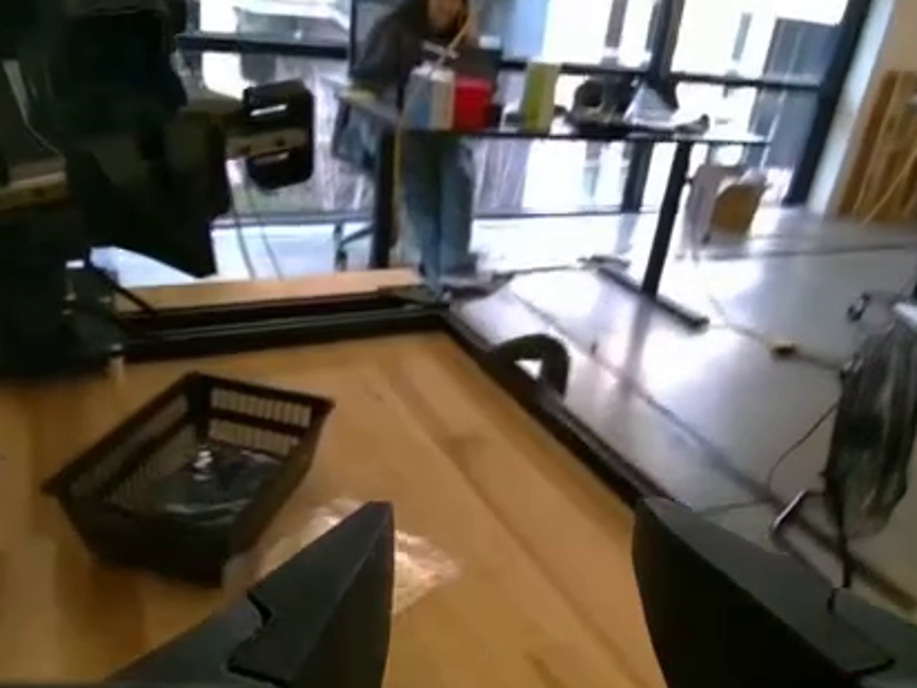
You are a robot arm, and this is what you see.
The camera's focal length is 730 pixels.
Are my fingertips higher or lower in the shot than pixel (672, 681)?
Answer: higher
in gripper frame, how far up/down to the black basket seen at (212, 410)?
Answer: 5.2 in down
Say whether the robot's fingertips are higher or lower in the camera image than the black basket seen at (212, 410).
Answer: lower
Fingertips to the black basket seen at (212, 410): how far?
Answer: 17.6 in
